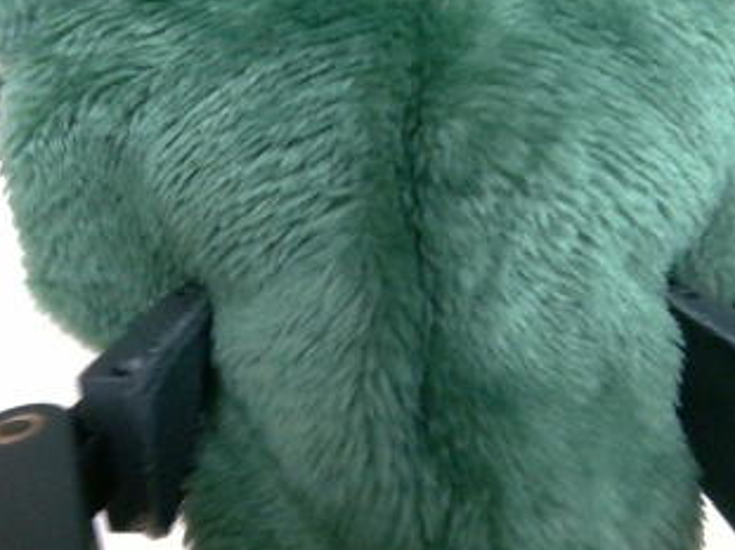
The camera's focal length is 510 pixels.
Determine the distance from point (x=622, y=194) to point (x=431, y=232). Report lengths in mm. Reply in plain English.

It's about 30 millimetres.

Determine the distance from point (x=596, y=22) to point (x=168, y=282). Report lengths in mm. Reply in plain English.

It's about 83 millimetres.

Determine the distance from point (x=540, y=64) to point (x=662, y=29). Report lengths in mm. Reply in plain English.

It's about 22 millimetres.

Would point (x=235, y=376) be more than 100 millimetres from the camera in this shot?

no

